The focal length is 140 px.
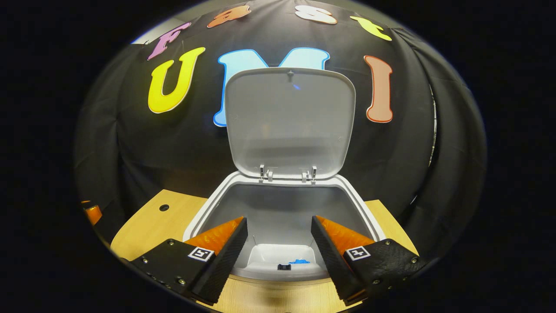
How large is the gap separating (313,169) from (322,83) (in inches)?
6.00

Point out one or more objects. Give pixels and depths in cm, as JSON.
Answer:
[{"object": "garbage bin", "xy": [282, 226], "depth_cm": 30.1}]

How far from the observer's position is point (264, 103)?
0.176m

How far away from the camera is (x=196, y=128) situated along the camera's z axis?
388 mm

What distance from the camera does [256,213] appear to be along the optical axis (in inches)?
10.84

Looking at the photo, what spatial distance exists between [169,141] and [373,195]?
0.911 meters

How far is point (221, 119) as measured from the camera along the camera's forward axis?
1.211 feet

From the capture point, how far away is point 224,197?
0.639 feet

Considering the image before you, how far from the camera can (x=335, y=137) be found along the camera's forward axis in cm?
19.4

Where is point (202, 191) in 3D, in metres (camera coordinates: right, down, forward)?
(-0.326, 0.149, 0.508)

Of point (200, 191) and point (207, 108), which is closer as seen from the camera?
point (207, 108)

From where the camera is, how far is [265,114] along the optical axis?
0.184m

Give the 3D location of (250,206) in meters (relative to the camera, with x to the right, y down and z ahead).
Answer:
(-0.058, 0.107, 0.264)

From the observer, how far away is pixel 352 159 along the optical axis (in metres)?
0.433

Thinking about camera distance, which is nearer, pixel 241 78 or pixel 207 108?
pixel 241 78

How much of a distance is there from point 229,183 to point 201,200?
42.4 centimetres

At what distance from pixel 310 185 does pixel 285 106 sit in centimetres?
15.0

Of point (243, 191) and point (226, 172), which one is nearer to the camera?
point (243, 191)
